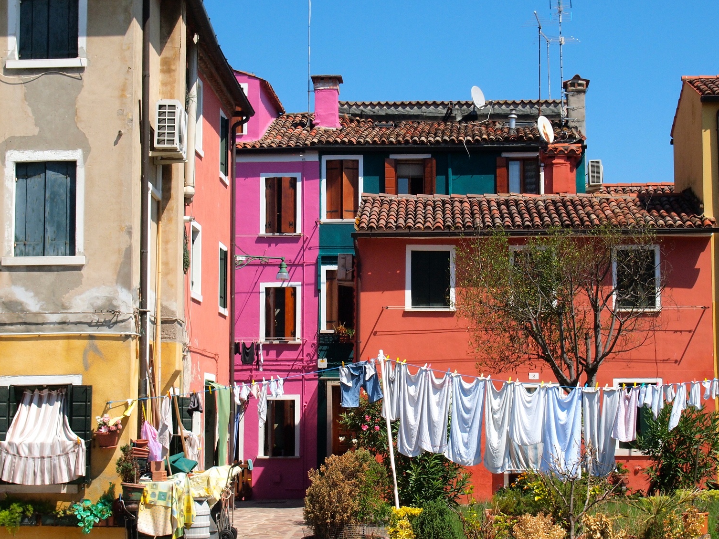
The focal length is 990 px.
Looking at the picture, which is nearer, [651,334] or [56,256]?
[56,256]

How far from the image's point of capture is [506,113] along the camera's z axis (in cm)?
3074

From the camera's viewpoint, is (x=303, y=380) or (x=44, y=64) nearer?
(x=44, y=64)

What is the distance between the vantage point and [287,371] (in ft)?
87.9

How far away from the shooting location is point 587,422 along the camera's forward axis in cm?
1596

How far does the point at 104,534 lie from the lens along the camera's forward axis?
14.5 meters

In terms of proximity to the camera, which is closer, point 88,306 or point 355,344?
point 88,306

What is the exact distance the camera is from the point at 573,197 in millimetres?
24679

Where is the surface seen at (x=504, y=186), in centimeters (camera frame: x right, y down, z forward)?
(401, -229, 2731)

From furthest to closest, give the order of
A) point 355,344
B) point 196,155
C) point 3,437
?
point 355,344 > point 196,155 > point 3,437

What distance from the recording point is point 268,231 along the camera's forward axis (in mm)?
27497

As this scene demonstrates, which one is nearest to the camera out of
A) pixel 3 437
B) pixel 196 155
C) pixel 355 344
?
pixel 3 437

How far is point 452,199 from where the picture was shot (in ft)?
81.7

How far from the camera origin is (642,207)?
78.4ft

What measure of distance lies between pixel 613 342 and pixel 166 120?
1005cm

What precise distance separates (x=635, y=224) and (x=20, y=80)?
13383 millimetres

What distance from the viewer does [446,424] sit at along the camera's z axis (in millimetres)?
15649

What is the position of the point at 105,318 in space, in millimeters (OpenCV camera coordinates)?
(-3745, 719, 14750)

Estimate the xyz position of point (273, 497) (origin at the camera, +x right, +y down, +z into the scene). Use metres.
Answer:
(-2.26, 6.03, 26.22)

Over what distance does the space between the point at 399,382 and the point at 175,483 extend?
3.76 metres

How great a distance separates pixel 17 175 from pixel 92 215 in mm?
1338

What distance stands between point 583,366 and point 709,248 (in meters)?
4.76

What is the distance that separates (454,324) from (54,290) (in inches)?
419
